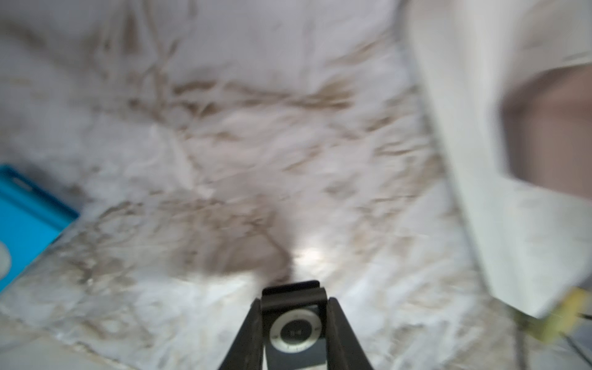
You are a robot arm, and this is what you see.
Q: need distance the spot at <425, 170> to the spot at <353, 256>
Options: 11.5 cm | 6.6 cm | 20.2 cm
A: 6.6 cm
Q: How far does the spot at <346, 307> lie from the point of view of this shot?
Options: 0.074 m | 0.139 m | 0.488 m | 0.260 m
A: 0.139 m
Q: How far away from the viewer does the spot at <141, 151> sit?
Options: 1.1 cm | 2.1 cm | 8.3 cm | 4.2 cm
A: 8.3 cm
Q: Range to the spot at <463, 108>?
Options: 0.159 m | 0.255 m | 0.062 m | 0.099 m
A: 0.099 m
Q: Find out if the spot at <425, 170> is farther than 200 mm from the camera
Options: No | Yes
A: No
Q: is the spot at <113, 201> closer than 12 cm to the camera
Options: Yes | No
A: Yes
